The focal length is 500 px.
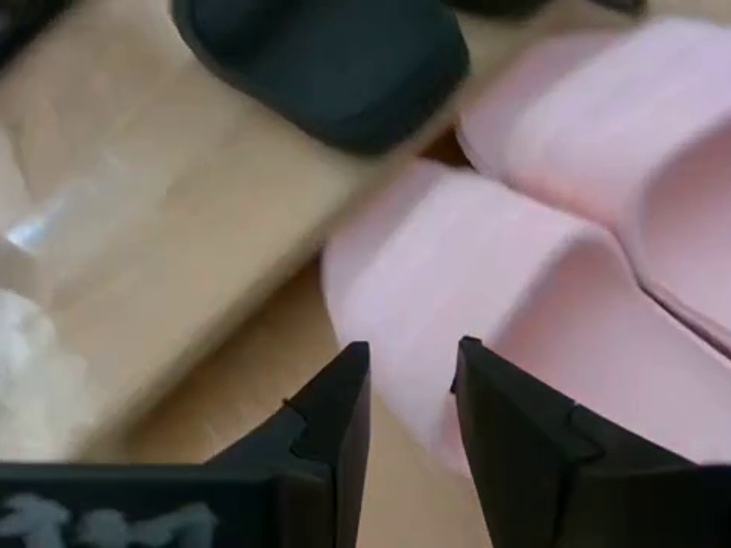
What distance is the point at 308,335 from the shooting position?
252mm

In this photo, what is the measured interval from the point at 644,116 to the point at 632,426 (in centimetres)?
10.8

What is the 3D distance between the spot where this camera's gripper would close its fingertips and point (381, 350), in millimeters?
72

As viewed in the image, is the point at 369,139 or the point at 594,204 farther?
the point at 369,139

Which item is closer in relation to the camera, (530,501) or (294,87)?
(530,501)

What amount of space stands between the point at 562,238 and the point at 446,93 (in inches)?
3.74

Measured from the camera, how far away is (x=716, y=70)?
161mm

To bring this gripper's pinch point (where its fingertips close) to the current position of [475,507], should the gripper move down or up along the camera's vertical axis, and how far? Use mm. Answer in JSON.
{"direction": "down", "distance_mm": 71}

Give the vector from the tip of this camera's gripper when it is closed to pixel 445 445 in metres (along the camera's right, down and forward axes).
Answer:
(0.016, 0.036, 0.050)

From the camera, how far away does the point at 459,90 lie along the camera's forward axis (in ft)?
0.734

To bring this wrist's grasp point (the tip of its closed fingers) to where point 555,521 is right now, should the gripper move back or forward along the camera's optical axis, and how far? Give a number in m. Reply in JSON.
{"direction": "back", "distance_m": 0.047}

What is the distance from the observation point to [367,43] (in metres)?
0.240

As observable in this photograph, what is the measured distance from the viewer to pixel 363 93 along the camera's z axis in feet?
0.742

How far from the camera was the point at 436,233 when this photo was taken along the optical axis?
0.194 metres

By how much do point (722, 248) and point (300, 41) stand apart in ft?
0.717

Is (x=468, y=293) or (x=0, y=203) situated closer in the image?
(x=468, y=293)

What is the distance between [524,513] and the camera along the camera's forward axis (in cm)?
7.0

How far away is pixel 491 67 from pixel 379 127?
61 millimetres

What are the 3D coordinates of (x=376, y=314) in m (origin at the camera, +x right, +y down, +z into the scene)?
(0.004, 0.015, 0.189)

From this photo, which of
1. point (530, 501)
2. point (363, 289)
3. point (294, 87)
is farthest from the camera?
point (294, 87)

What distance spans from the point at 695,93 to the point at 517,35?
97mm

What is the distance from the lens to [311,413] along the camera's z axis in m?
0.070

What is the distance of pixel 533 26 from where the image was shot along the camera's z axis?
235mm

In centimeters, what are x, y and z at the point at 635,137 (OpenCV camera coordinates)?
(8.9, -4.5, 16.2)

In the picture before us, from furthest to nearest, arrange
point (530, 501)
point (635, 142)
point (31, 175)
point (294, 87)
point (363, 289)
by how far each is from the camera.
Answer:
point (31, 175) → point (294, 87) → point (363, 289) → point (635, 142) → point (530, 501)

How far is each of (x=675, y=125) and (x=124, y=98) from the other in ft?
1.385

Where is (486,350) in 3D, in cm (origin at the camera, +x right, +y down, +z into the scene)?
(2.4, 1.5, 9.9)
